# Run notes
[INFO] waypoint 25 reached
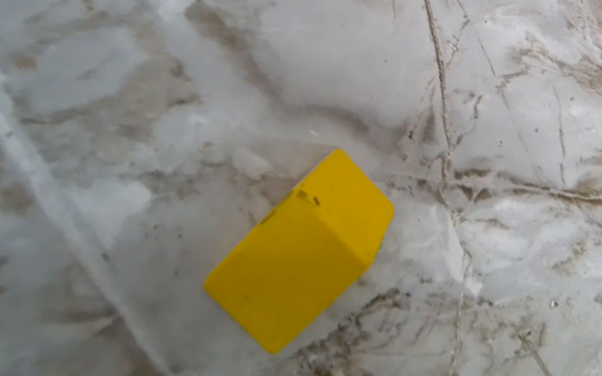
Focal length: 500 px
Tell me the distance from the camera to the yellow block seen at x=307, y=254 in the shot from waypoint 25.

The camera is 0.151 m from the yellow block seen at x=307, y=254 in the shot from waypoint 25.

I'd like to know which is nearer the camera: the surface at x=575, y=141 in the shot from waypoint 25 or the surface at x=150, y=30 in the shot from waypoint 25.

Going with the surface at x=150, y=30 in the shot from waypoint 25.

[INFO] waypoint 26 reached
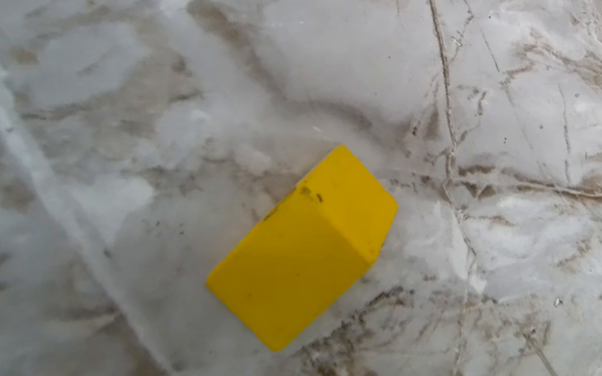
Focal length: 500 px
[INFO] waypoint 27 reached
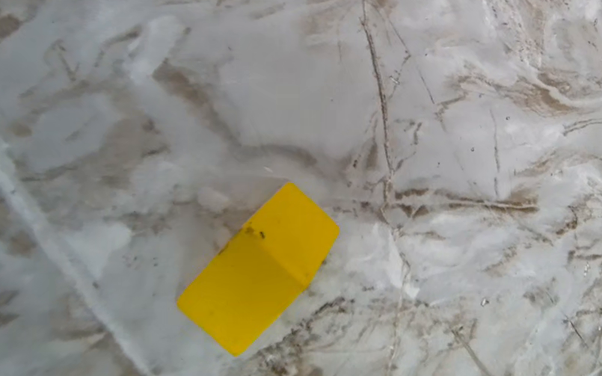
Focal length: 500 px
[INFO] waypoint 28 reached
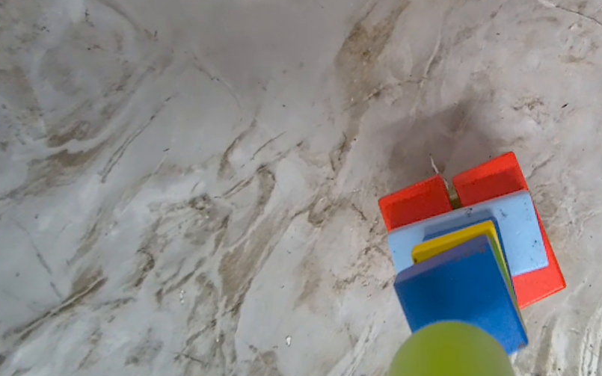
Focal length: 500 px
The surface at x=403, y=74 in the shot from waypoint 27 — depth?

It's 0.244 m away.

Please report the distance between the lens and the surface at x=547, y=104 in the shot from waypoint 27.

0.257 m, roughly.

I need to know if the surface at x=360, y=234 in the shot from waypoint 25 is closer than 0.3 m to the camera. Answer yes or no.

Yes.

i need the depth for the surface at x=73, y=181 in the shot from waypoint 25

Estimated at 0.167 m.

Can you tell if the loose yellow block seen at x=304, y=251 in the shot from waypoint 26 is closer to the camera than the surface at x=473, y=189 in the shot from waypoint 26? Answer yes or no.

Yes.

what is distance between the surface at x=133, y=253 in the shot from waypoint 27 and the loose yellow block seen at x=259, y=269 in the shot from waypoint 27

That's roughly 0.048 m.

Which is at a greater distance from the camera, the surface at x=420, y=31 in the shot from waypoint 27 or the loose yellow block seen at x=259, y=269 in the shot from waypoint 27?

The surface at x=420, y=31 in the shot from waypoint 27, I'd say.

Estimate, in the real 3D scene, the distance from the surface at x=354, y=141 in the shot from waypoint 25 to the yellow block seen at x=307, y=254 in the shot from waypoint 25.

Best guess: 0.050 m.

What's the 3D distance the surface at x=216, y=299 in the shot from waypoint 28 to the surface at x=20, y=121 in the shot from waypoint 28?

Looks like 0.137 m.

